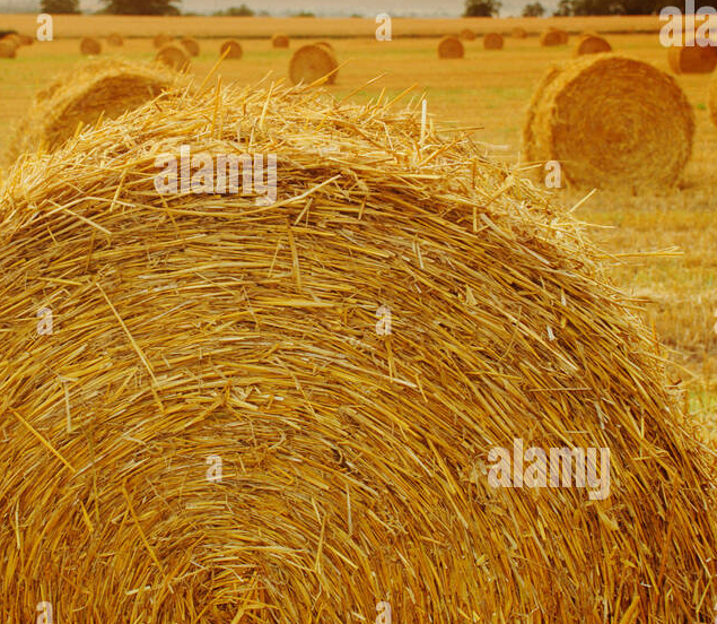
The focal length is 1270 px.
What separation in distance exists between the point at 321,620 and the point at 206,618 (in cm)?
34

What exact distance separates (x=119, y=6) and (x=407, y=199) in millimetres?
55484

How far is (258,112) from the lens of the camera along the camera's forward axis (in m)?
3.93

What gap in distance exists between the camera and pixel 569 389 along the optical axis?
3.82 metres

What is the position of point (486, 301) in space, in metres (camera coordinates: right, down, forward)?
(0.36, -0.03, 3.76)

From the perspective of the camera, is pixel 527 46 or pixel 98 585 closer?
pixel 98 585

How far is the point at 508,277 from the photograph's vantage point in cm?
374

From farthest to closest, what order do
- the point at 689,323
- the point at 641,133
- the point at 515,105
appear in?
the point at 515,105, the point at 641,133, the point at 689,323

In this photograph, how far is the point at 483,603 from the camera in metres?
3.81

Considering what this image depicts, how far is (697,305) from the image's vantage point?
953 cm

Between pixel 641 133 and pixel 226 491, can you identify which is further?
pixel 641 133

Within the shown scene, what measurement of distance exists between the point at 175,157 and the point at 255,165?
24 cm

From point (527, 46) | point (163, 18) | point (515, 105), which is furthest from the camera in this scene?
point (163, 18)

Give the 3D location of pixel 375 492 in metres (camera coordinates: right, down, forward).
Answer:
(0.05, 0.53, 3.81)

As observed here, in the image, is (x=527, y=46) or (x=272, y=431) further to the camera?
(x=527, y=46)

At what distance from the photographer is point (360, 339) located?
148 inches

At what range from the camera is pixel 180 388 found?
147 inches

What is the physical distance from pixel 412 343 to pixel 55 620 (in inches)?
52.5

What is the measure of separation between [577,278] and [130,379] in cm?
133

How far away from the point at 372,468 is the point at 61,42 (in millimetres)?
51247

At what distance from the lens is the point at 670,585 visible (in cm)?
388

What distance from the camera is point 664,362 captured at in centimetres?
394

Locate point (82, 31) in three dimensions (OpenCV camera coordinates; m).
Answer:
(-11.75, -12.00, 53.13)
